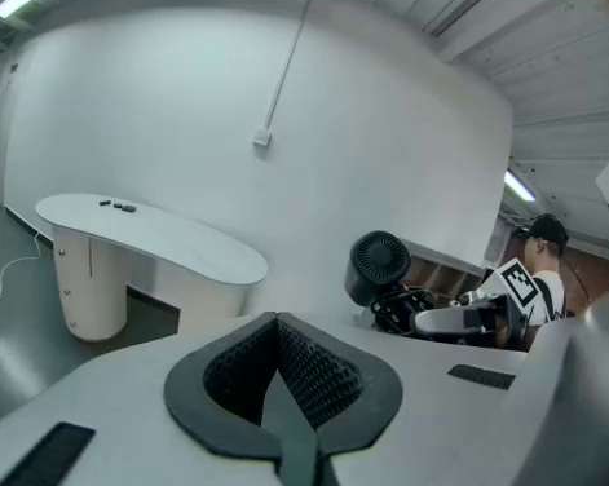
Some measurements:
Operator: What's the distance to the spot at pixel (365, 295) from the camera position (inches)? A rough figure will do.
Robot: Estimated at 10 inches.
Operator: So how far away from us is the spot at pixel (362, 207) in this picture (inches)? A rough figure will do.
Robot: Its depth is about 46 inches.
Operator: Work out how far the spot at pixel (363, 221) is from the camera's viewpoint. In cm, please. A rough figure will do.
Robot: 120 centimeters, roughly.
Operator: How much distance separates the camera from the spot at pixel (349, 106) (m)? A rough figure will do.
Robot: The camera is 0.99 meters from the spot at pixel (349, 106).
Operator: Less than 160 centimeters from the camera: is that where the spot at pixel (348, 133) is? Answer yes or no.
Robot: yes
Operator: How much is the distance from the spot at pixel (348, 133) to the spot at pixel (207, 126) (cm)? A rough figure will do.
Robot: I'd say 83 centimeters.
